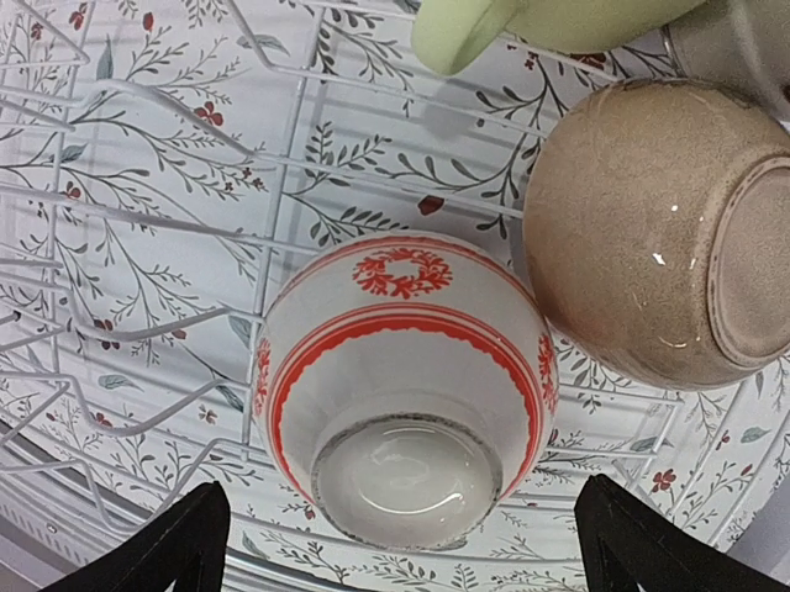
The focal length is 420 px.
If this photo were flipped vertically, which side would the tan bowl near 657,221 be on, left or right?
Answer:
right
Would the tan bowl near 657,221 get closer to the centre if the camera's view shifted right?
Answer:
yes
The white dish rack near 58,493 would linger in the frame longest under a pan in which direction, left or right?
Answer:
left
